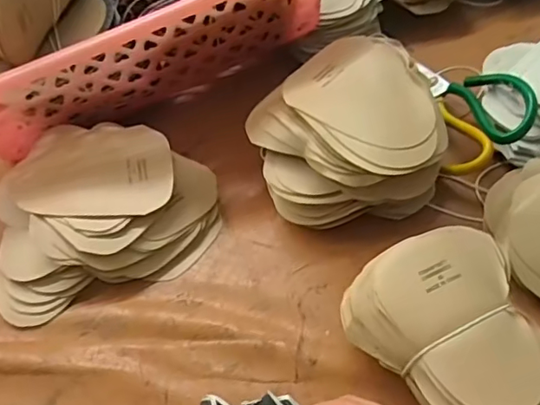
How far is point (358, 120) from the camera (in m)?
0.427
